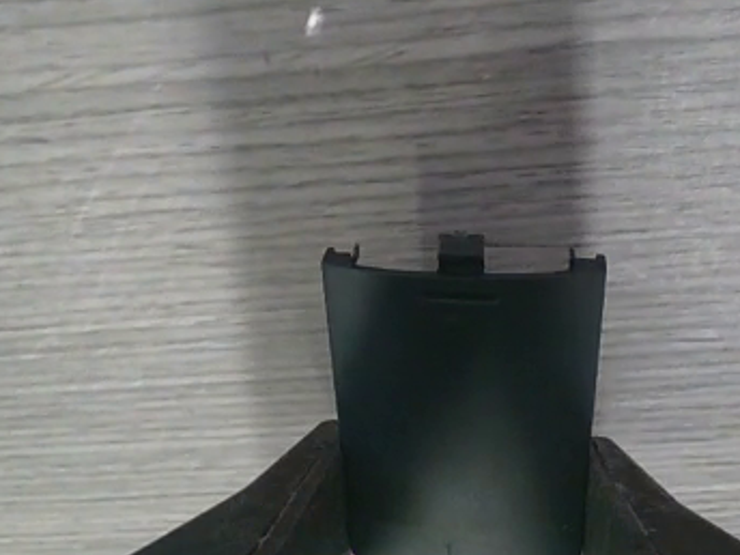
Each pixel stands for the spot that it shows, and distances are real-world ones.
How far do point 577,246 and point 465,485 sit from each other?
4.3cm

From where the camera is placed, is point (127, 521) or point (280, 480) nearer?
point (280, 480)

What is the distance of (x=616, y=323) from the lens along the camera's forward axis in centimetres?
14.1

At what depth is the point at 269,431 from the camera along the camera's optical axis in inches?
6.26

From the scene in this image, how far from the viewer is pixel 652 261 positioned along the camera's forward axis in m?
0.14

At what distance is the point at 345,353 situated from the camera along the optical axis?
0.389 feet

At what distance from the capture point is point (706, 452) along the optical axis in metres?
0.15

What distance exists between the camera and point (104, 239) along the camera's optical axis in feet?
0.48

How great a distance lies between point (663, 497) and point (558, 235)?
0.05m

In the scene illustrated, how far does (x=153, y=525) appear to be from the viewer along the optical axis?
0.17 metres

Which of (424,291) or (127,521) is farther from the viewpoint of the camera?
(127,521)

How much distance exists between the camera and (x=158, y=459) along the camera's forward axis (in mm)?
165

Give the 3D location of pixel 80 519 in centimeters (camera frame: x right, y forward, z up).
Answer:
(-5.7, 17.3, -4.9)

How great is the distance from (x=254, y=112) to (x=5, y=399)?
0.243 feet

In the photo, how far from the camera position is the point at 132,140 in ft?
0.46

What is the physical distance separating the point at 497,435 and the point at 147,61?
77 mm

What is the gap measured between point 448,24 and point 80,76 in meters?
0.06

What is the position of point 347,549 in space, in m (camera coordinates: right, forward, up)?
(-0.004, 0.139, -0.045)

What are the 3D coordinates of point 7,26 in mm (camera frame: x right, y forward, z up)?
(-53, 135, 37)

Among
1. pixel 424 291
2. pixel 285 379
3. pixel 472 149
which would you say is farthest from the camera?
pixel 285 379

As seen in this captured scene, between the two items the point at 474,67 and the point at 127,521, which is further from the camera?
the point at 127,521

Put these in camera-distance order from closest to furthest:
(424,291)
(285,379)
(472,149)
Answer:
(424,291), (472,149), (285,379)

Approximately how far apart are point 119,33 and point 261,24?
0.02 m
